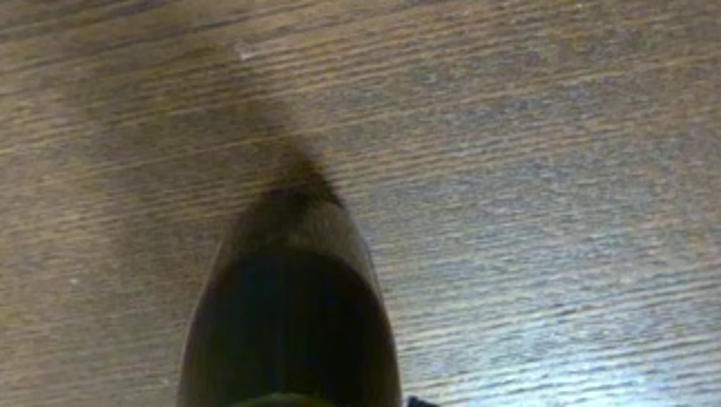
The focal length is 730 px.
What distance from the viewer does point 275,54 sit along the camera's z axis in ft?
0.522

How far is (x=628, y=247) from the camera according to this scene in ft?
0.576

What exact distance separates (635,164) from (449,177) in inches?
1.60

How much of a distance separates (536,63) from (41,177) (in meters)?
0.115

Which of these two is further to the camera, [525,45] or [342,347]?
[525,45]

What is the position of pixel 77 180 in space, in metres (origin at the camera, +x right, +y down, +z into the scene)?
(-0.066, -0.005, 0.161)

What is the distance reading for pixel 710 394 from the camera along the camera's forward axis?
186 millimetres

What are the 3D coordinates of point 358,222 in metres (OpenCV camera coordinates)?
(-0.001, 0.004, 0.169)

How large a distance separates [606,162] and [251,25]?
0.084 m

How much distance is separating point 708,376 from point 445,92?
0.092 m

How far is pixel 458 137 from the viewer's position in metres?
0.167

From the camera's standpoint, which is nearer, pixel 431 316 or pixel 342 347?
pixel 342 347

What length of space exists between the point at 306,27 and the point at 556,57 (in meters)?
0.055

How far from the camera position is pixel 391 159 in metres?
0.167

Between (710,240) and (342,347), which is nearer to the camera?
(342,347)

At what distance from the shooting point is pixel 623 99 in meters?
0.168

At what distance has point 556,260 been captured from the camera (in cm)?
17.5

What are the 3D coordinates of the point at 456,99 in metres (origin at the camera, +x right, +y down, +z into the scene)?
(0.020, -0.023, 0.165)

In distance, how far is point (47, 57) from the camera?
0.507 feet

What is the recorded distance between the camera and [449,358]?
0.585ft
